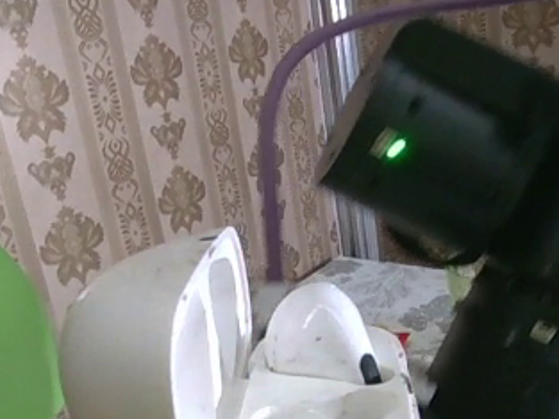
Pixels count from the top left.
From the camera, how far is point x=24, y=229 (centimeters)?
61.3cm
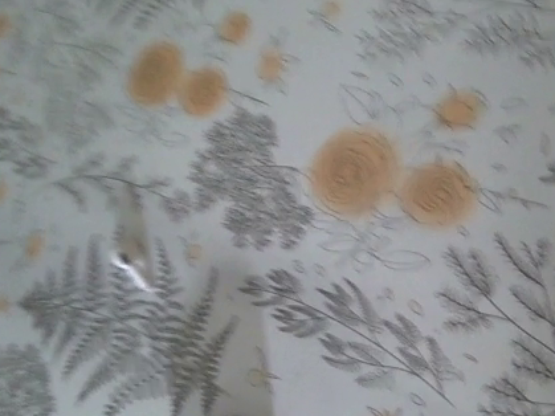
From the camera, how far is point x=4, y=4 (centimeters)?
42.0cm
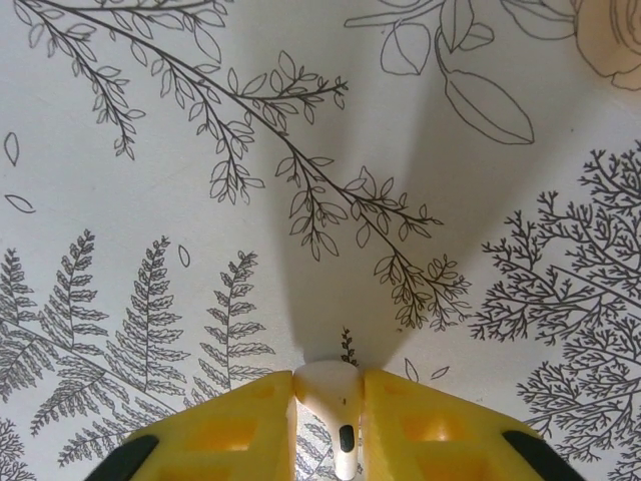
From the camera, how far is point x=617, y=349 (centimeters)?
8.7cm
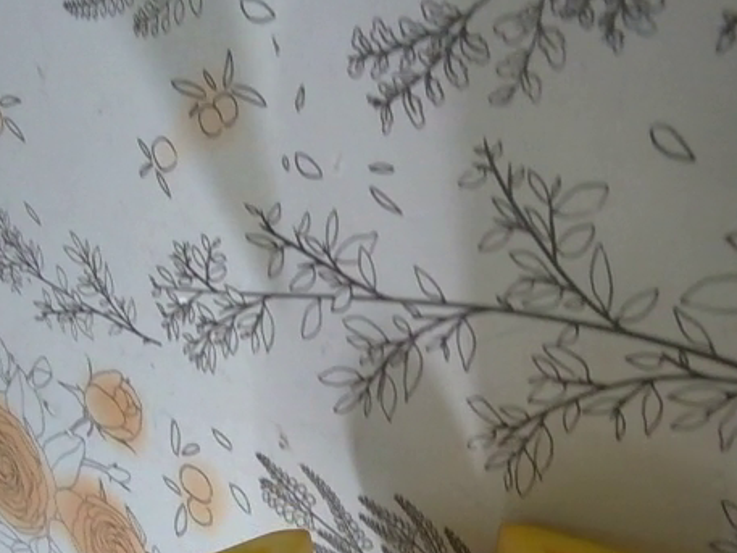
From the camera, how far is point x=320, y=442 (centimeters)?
10.6cm
